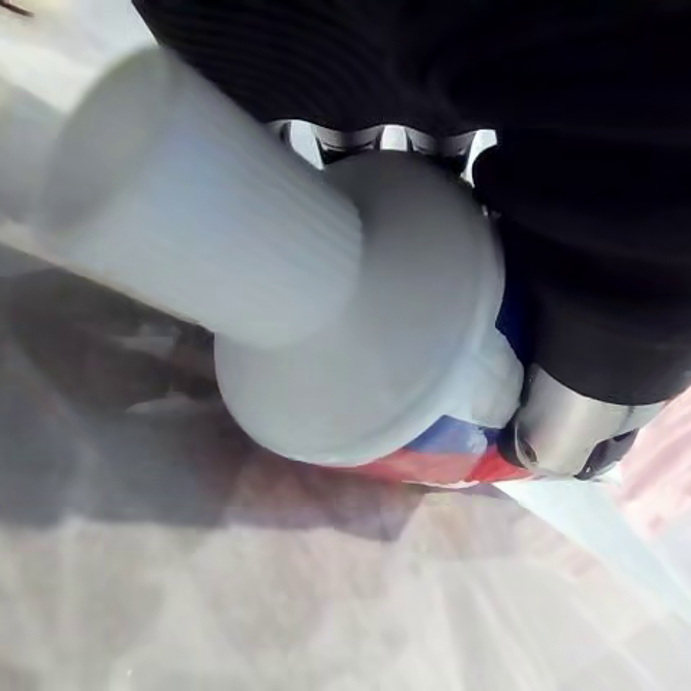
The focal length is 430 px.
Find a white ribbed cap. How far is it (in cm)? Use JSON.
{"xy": [173, 202], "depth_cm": 3.0}
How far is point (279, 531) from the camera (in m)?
0.074
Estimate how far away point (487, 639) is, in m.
0.089
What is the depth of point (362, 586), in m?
0.085
